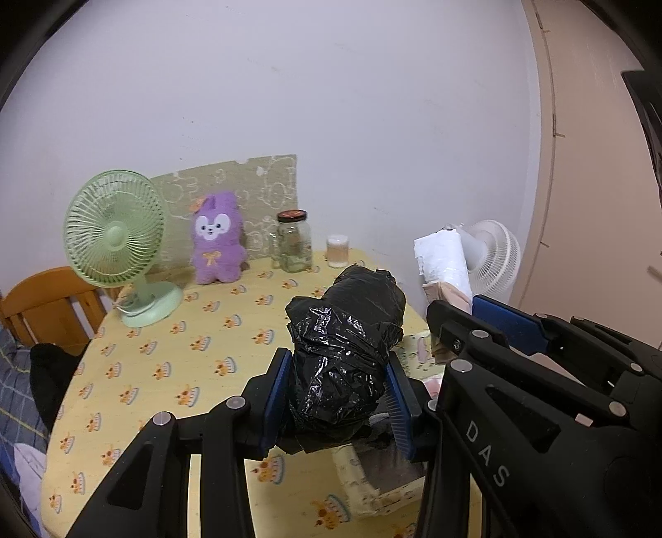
Question: Is the spot at pixel <339, 193> at less than 0.41 m from the camera? Answer yes or no.
Answer: no

Question: Is the spot at pixel <435, 269> nearer the camera than the spot at pixel <255, 359> is? Answer yes or no.
Answer: yes

Question: Along the viewing direction, how far away is the spot at pixel <193, 374>?
Answer: 0.335 m

Question: Work out whether the spot at pixel <501, 148> or the spot at pixel <313, 395> is the more distant one.
Answer: the spot at pixel <501, 148>

Question: Is the spot at pixel <448, 387> less than 0.03 m out from the lens? Answer yes or no.
Answer: no

Question: need distance the spot at pixel <435, 269> to the spot at pixel <501, 148>
Answer: 0.989 m

